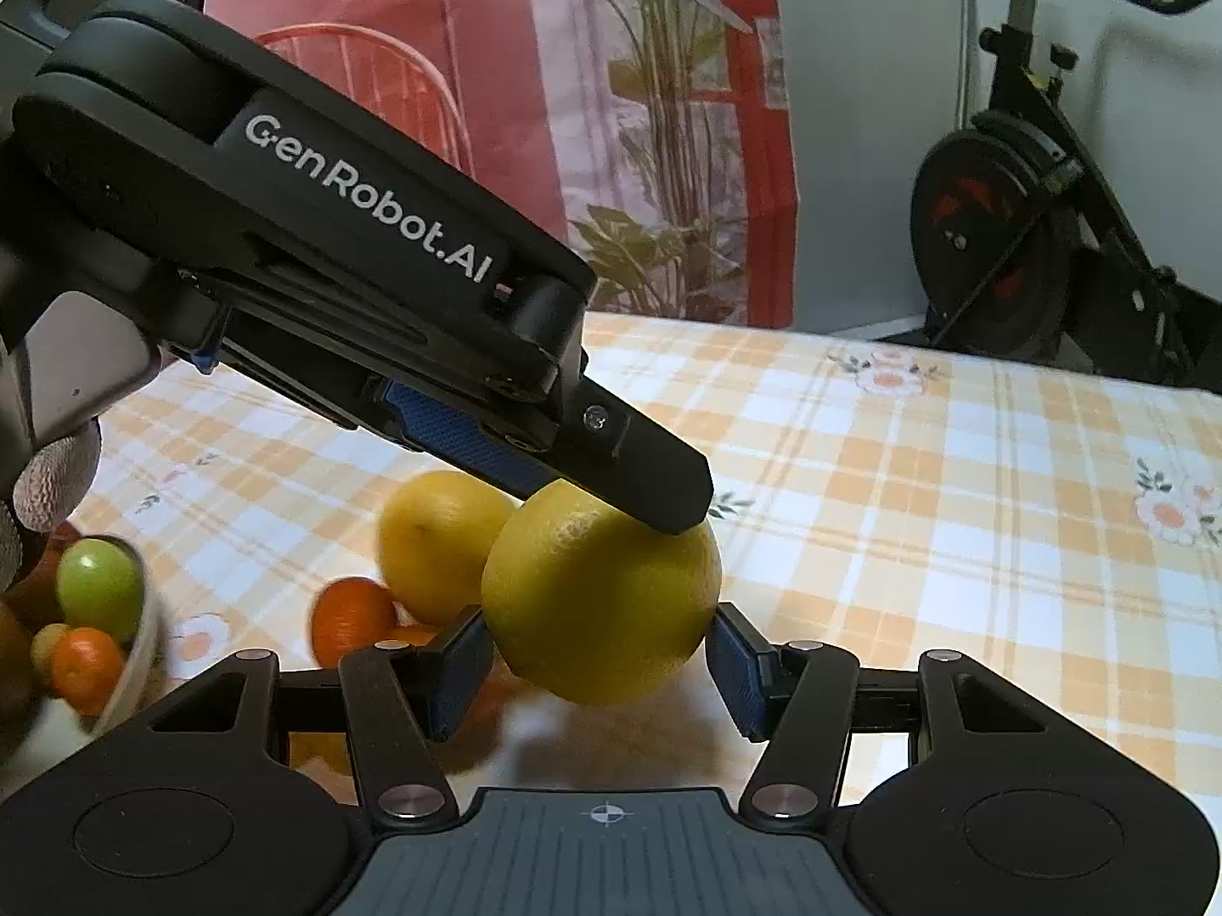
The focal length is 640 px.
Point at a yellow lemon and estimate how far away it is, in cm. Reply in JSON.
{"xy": [597, 603], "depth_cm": 12.0}
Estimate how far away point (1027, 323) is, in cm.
97.3
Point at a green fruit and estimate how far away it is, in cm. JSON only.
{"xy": [98, 576], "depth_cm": 20.5}
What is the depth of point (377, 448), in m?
0.335
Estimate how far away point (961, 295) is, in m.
1.125
